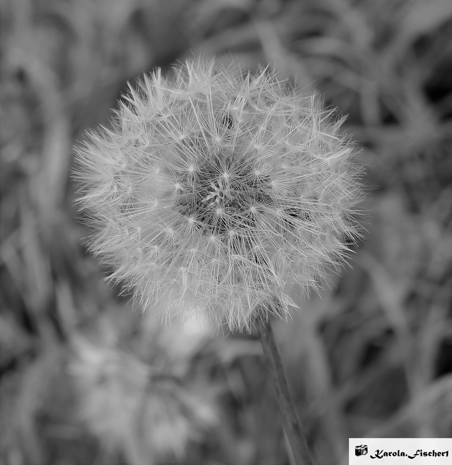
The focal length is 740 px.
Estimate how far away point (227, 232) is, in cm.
11.4
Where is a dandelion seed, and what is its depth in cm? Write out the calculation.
Position in the image: (220, 193)
Edges: (80, 167), (353, 218)
Size in pixels = sqrt((353 - 80)^2 + (218 - 167)^2) = 278 px
Actual size: about 4.4 cm
Depth = focal length * actual size / size in pixels = 740 * 4.4 / 278 = 11.7 cm
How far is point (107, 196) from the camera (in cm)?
12.0
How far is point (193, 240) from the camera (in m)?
0.116
